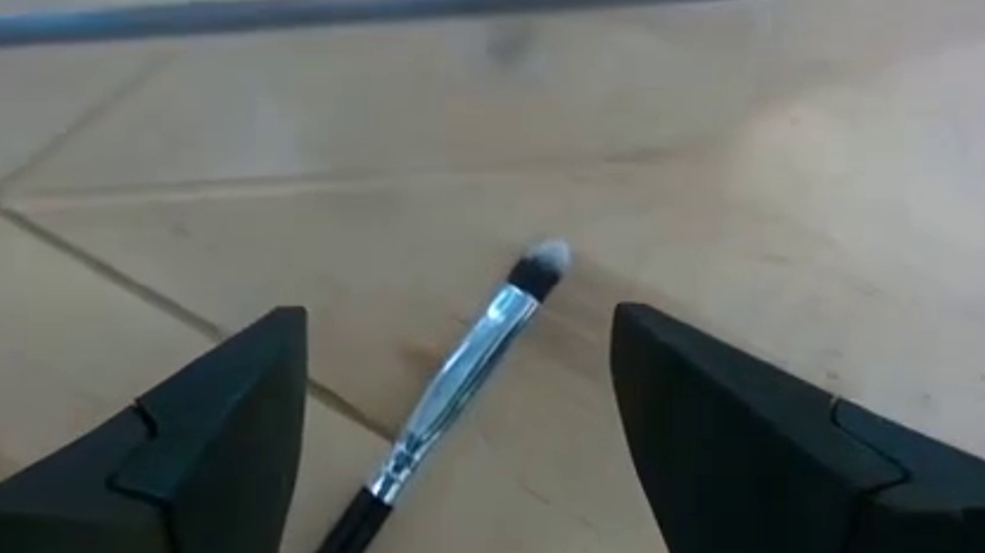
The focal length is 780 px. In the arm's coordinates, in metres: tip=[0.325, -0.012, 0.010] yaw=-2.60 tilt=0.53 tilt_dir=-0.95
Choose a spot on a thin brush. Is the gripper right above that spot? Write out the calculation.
Thin brush: pixel (456, 383)
Going straight down, the gripper lands at: (471, 343)
Offset right in the picture ~ -0.003 m
Offset up in the picture ~ -0.007 m
Picture right, in the arm's axes = (cos(yaw), sin(yaw)) = (cos(-2.60), sin(-2.60)) = (-0.857, -0.516)
Picture up, in the arm's axes = (-sin(yaw), cos(yaw)) = (0.516, -0.857)
Move = offset right * picture right + offset up * picture up = -0.003 * (-0.857, -0.516) + (-0.007) * (0.516, -0.857) = (-0.001, 0.008) m
Target = tip + move = (0.325, -0.012) + (-0.001, 0.008) = (0.324, -0.004) m
Length of the move = sqrt((-0.001)**2 + 0.008**2) = 0.008 m
Lined up (within 0.02 m)? 0.008 < 0.02, so yes
